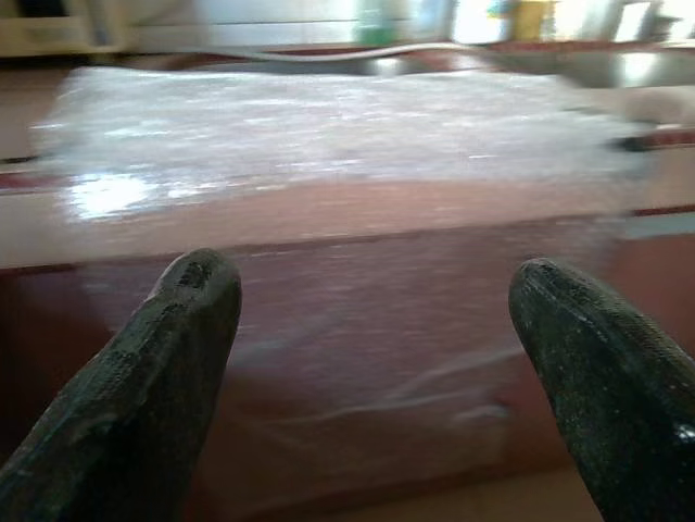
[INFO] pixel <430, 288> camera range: 44 centimeters.
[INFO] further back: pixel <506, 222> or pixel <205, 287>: Pixel <506, 222>.
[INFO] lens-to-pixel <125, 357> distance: 6 centimeters.
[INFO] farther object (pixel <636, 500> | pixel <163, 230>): Pixel <163, 230>.
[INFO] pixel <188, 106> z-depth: 38 centimeters.
